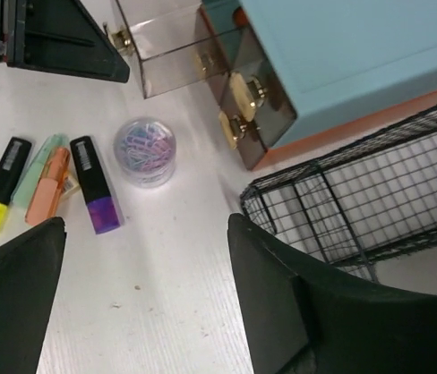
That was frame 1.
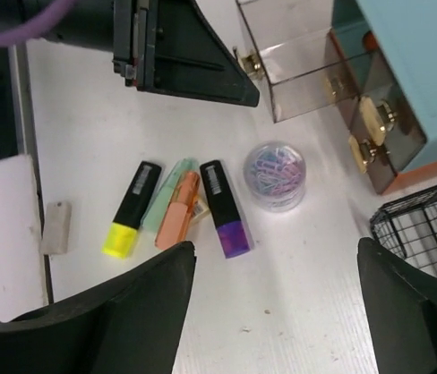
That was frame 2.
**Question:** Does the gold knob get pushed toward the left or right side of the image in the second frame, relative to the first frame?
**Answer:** Right.

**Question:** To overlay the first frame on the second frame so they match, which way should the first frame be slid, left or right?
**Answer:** Right.

